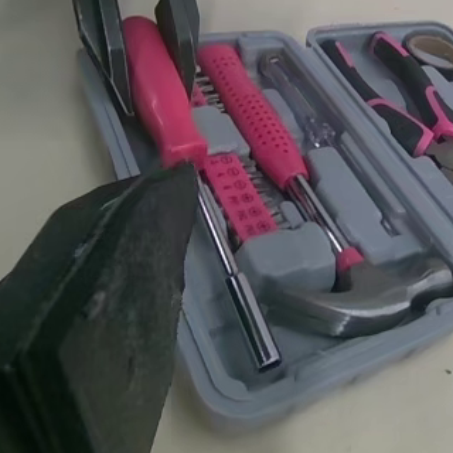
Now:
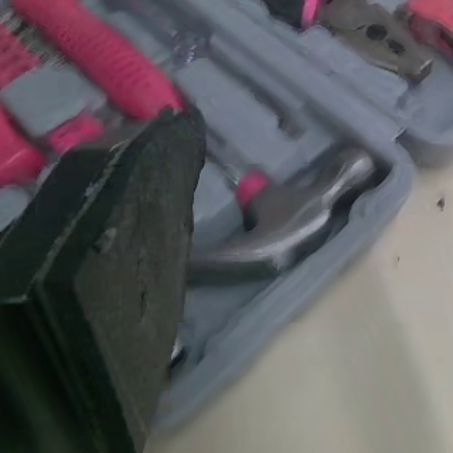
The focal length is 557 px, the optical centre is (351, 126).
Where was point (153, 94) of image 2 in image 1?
[288, 160]
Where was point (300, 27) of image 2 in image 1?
[413, 153]
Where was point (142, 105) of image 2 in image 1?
[277, 165]
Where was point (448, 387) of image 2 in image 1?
out of view
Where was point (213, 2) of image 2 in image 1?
[349, 108]
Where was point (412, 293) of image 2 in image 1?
out of view
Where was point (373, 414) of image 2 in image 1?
out of view
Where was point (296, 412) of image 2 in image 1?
out of view
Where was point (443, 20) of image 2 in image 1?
out of view
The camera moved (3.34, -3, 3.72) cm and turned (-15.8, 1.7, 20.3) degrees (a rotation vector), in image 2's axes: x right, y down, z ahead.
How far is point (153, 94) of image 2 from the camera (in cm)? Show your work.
Same point in image 1: (288, 160)
Lens distortion: small
With the camera's turn undone = (288, 160) rotated by (15.8, -1.7, -20.3) degrees = (259, 31)
Disparity in x = 259 − 153 = 106 px
Pixels from centre = 259 − 351 = -92 px
Depth = (focal length × move right − pixels from centre × move ahead) / disparity = (557 × 3.34 − (-92) × 3.72) / 106 = (1860.38 − (-342.24)) / 106 = 2202.62 / 106 = 20.8 cm
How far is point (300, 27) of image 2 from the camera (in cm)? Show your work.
Same point in image 1: (413, 153)
Lens distortion: small
With the camera's turn undone = (413, 153) rotated by (15.8, -1.7, -20.3) degrees = (376, -21)
Disparity in x = 376 − 300 = 76 px
Pixels from centre = 376 − 351 = 25 px
Depth = (focal length × move right − pixels from centre × move ahead) / disparity = (557 × 3.34 − 25 × 3.72) / 76 = (1860.38 − 93) / 76 = 1767.38 / 76 = 23.3 cm
